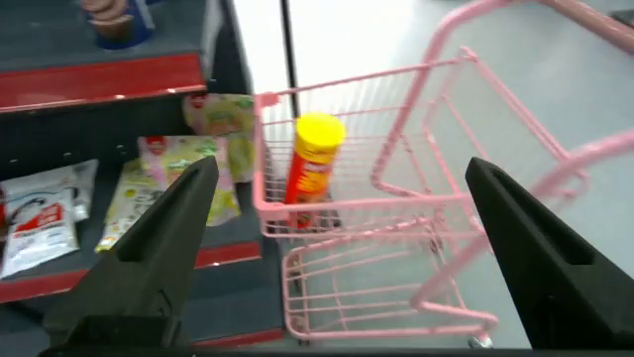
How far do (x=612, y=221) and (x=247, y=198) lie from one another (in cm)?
154.0

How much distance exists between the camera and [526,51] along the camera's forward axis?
2368mm

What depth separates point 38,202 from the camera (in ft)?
2.287

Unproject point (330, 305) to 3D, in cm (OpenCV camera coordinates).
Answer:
(6.1, 41.8, 106.9)

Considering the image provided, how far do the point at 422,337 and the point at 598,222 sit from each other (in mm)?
965

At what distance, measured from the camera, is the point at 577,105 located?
1.967 metres

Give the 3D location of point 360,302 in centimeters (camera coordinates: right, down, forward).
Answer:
(16.3, 42.1, 110.2)

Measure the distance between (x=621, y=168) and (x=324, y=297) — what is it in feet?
5.159

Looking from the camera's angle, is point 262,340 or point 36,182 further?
point 262,340

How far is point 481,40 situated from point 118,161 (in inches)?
104.33

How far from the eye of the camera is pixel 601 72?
7.138 feet

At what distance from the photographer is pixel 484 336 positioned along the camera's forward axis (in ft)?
3.269

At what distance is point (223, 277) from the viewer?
0.997 metres

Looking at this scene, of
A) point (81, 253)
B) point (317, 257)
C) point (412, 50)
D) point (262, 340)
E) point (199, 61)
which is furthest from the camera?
point (412, 50)

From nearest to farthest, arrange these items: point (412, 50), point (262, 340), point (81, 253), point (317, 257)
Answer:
1. point (81, 253)
2. point (262, 340)
3. point (317, 257)
4. point (412, 50)

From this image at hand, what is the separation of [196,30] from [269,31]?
70.42 inches

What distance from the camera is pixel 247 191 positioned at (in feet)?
2.489

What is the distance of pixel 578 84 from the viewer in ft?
6.887

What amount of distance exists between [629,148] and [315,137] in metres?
0.375

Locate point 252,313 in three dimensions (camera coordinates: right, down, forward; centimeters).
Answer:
(-17.2, 39.1, 94.3)

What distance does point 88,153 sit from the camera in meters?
0.793

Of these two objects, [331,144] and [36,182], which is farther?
[36,182]

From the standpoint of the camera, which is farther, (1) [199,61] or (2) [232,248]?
(2) [232,248]
